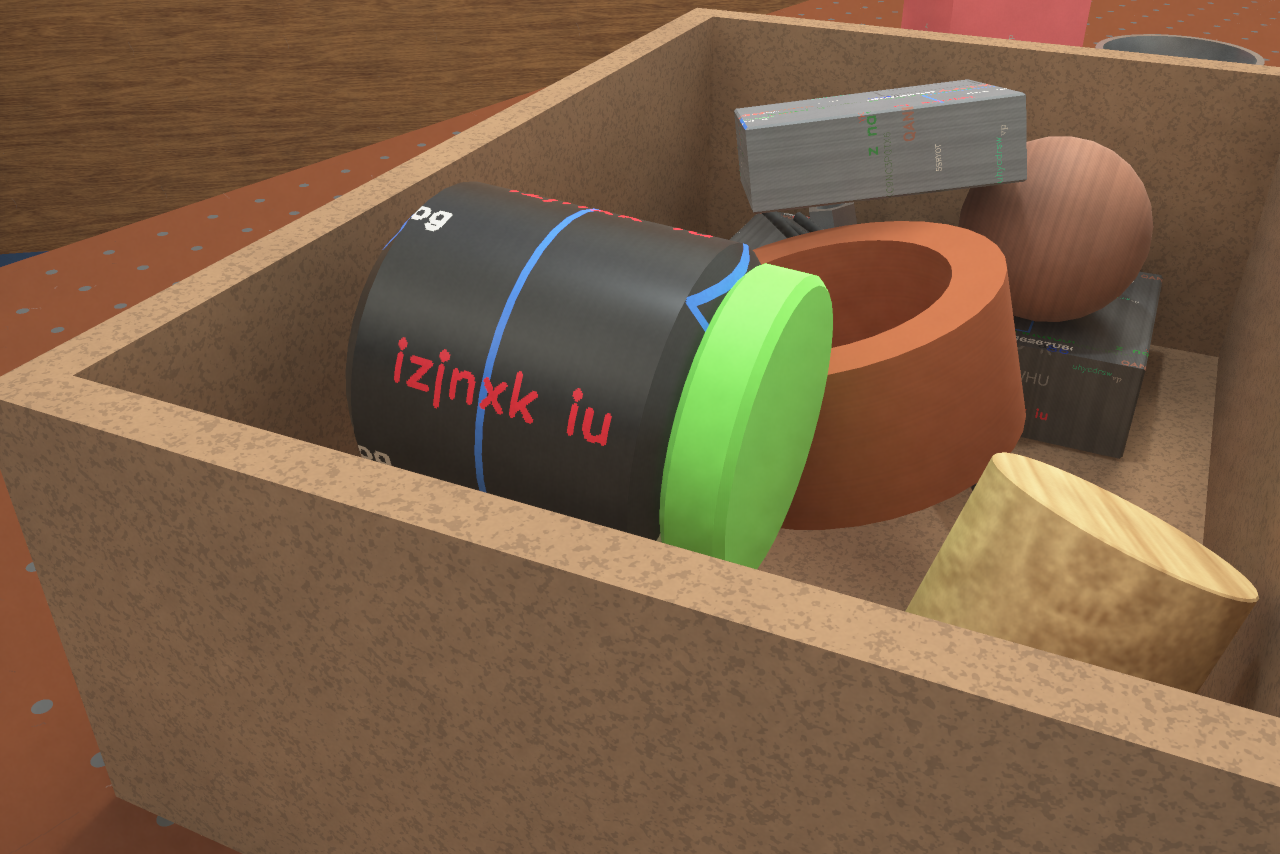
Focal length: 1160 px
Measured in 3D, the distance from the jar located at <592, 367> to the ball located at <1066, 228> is 0.22 m.
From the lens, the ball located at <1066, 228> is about 0.39 m away.
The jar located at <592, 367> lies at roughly 0.24 m from the camera.
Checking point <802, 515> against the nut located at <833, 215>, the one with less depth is point <802, 515>.
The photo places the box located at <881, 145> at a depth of 0.37 m.
